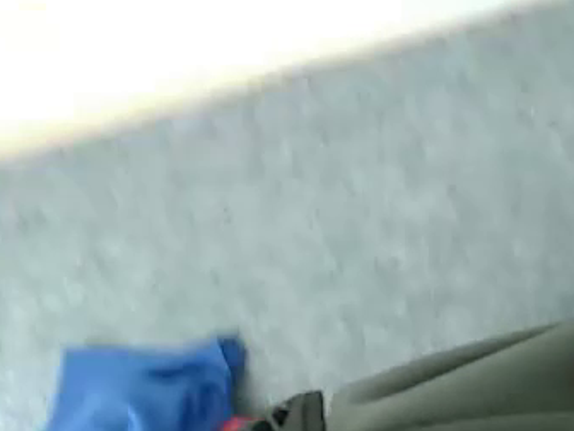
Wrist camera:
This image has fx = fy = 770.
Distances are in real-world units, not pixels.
Question: Find the distance between point <24, 69> and point <281, 373>. Tell me briefly.
Answer: approx 24.2 cm

Question: Estimate the real-world distance between point <4, 430> and point <291, 394>. Tell me briefly.
Answer: roughly 16.6 cm

Question: How far off is point <456, 344> from point <277, 341>? Answer in a sentence.
Answer: I'd say 9.4 cm.

Question: Is point <4, 430> nearer the camera than point <456, 344>, or is it the reverse? Answer in a sentence.
Answer: Point <456, 344> is nearer the lens.

Question: Camera distance of point <277, 341>? Tell me briefly.
Answer: About 40.0 cm.

Question: Work out whether point <335, 301> or point <24, 69> is the more distant one. Answer in a sentence.
Answer: It would be point <24, 69>.

